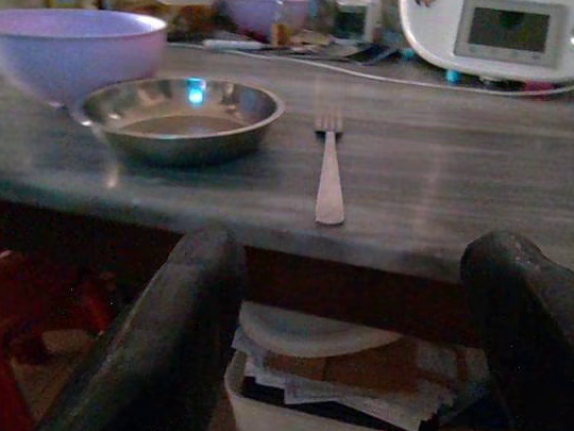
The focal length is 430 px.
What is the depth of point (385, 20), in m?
0.775
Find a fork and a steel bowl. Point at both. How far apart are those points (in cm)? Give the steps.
Fork: pixel (328, 119), depth ≈ 38.8 cm
Steel bowl: pixel (158, 121), depth ≈ 33.7 cm
Offset in the image plane ≈ 13.5 cm
Depth offset = 38.8 - 33.7 = 5.1 cm
Straight-line distance = sqrt(offset in the image plane^2 + depth offset^2) = sqrt(13.5^2 + 5.1^2) = 14.4 cm
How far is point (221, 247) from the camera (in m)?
0.090
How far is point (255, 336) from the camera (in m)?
0.721
